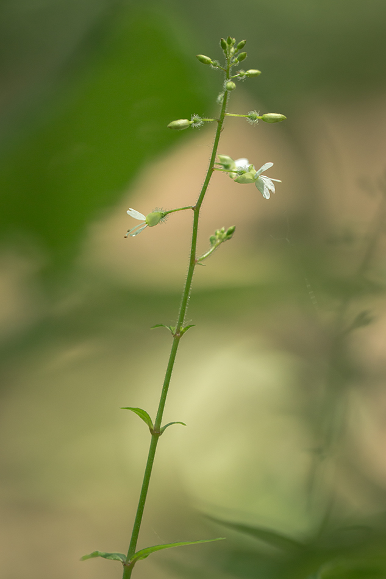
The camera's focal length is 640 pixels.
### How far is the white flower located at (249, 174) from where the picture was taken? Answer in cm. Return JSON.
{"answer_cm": 9}

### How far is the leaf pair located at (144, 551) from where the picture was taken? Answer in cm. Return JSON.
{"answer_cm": 8}

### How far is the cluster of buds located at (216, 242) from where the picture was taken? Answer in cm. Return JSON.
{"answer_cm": 9}

